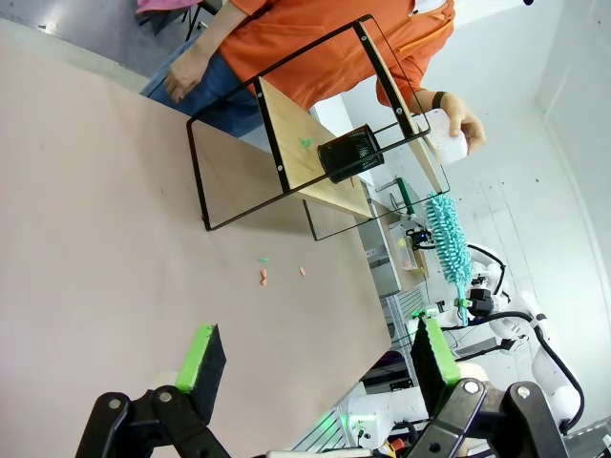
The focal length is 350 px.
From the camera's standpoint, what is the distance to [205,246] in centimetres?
51.7

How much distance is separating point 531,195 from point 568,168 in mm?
514

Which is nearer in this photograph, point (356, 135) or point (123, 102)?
point (123, 102)

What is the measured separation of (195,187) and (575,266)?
358.4 centimetres

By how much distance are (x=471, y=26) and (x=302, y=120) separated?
6.904ft

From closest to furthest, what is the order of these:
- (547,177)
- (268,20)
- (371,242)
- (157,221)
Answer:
1. (157,221)
2. (268,20)
3. (371,242)
4. (547,177)

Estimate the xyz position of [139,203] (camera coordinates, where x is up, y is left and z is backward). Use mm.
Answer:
(40, 220, -424)

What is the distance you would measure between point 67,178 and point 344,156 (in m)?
0.458

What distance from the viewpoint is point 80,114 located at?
367 mm

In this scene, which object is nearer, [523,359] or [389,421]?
[389,421]

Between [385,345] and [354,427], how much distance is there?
0.290 m

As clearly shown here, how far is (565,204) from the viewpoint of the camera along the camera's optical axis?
9.088 feet

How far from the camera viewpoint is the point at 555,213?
2.833 meters

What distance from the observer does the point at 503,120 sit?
3118mm

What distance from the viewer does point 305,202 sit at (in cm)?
91.4

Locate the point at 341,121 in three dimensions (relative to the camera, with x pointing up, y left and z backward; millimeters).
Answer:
(586, -187, -1733)

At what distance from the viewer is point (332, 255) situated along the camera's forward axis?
3.114 feet

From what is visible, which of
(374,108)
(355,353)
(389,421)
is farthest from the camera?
(374,108)

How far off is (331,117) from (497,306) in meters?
1.108

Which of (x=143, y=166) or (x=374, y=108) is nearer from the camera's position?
(x=143, y=166)

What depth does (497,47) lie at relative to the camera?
2.084 m

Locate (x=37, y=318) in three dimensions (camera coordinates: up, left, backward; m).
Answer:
(-0.081, 0.257, -0.254)

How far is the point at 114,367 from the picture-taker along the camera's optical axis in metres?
0.311
